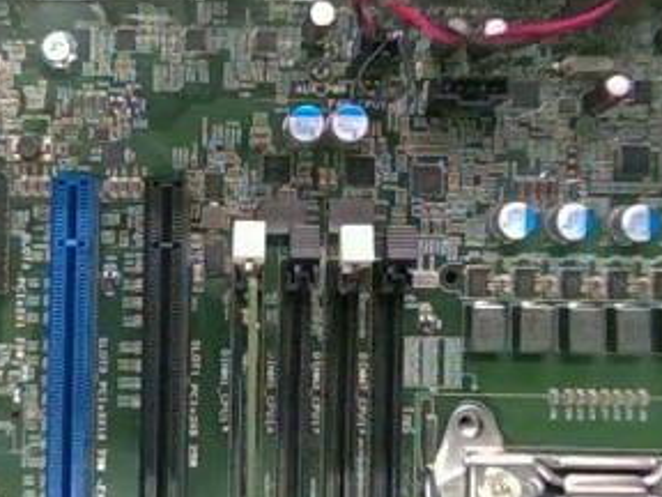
distance from camera to the ram at <256, 413>? In inches, please. A rough figure will do. Answer: 8 inches
If you stretched a string from the spot at <440, 348> straight to the spot at <316, 19>, how long would it be? In inches, please. A rough figure will do. Answer: 3 inches
What is the distance between the camera and the spot at <316, 19>? In inches, please. A rough figure will do. Answer: 8 inches
Length of the straight line joining the spot at <408, 337> and the spot at <380, 219>? In inches, please. A rough figure will do. Answer: 1 inch
Compute the depth of the spot at <270, 445> in camera coordinates. In inches, please. A rough figure will do. Answer: 8 inches
How far away from the viewer does the spot at <187, 251> sit? In inches, please. A rough figure will do. Answer: 8 inches
what is distance of the spot at <380, 219> to the camera
In inches, please. A rough figure will do. Answer: 8 inches
